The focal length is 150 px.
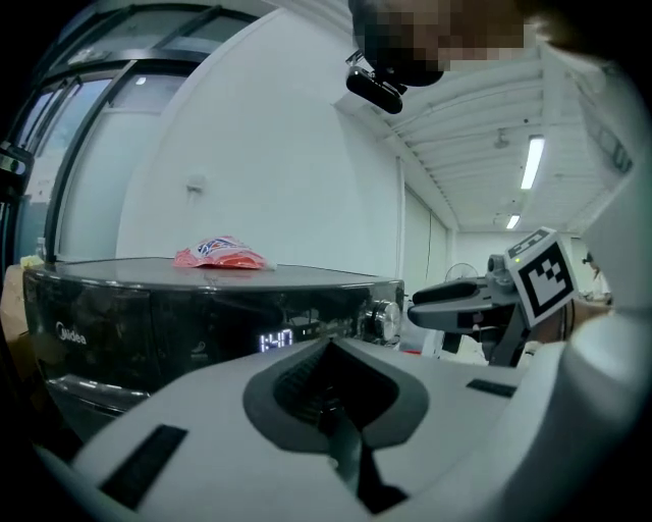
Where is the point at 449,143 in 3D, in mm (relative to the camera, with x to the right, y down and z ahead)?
(1630, -1554, 1399)

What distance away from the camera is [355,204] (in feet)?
3.99

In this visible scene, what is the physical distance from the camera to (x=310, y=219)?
1006 mm

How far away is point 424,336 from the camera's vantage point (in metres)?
1.12

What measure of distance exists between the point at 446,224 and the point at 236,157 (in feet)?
13.08

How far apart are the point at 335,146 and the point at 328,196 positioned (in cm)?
44.4

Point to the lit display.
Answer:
(275, 338)

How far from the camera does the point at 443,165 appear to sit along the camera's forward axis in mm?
1840

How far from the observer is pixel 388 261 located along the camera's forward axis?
5.098ft

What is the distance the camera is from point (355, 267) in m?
1.27

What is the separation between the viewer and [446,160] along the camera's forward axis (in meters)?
1.72

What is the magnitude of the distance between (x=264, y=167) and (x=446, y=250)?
13.911 feet

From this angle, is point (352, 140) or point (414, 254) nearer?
point (352, 140)

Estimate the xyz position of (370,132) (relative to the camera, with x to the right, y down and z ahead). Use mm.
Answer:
(444, -1304, 1257)

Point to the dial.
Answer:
(385, 320)

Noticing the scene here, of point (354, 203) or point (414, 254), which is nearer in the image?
point (354, 203)

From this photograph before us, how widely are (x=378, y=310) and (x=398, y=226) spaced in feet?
5.41

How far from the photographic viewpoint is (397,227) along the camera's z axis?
1615mm

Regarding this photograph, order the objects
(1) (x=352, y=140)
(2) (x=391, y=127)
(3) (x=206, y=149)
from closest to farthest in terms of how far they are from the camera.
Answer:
(3) (x=206, y=149), (1) (x=352, y=140), (2) (x=391, y=127)
